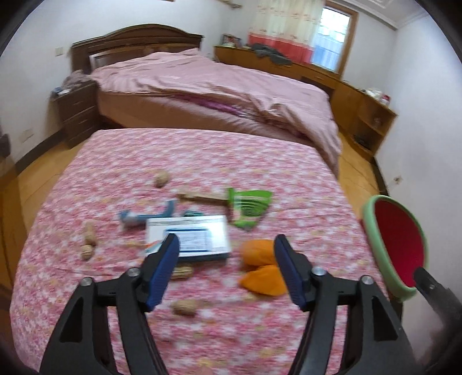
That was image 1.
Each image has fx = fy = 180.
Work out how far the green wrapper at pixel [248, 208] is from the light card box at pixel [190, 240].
~4 inches

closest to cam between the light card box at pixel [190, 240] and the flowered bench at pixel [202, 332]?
The nearer one is the flowered bench.

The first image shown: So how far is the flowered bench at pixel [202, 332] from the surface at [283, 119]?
The distance is about 29 inches.

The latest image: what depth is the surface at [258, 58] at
It's about 94 inches away.

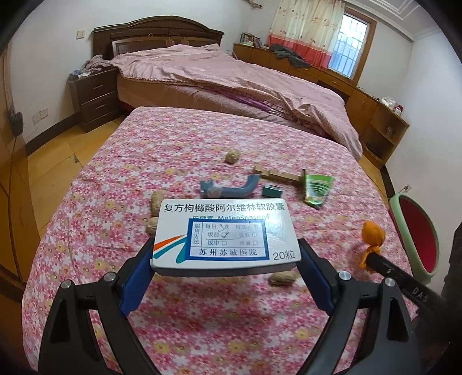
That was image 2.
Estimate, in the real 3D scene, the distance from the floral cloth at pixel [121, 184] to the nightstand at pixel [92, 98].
~60 inches

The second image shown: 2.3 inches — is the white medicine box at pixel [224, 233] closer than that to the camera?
No.

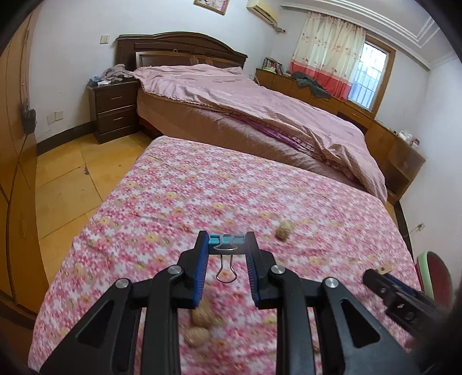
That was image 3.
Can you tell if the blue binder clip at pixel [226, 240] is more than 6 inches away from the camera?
No.

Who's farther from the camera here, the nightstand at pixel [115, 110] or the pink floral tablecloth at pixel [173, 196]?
I'd go with the nightstand.

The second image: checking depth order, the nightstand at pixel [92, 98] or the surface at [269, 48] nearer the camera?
The nightstand at pixel [92, 98] is closer.

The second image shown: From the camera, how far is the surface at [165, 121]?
Around 13 inches.

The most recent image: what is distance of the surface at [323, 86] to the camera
96 inches, roughly.

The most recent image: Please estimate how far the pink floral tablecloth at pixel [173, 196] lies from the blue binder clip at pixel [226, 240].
I'd say 5 inches.

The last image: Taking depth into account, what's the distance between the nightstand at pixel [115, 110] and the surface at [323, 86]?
Just about 125 inches.

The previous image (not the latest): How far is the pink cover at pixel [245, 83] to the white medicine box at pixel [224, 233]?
37 inches or so.

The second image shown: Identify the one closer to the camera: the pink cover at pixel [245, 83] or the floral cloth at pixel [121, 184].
Going with the floral cloth.

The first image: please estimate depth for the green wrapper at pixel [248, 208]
Roughly 9 inches from the viewpoint.

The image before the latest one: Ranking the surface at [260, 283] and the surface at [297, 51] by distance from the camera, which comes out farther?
The surface at [297, 51] is more distant.

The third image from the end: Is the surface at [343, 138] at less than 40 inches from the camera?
No.

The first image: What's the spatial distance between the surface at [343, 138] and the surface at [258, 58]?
Roughly 76 inches.

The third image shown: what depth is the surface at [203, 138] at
About 38 inches from the camera.

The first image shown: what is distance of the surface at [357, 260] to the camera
Maybe 8 inches.

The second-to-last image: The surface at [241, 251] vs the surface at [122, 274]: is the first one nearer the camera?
No.

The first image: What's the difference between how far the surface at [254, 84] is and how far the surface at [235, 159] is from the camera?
The surface at [254, 84] sits 31 inches further back.

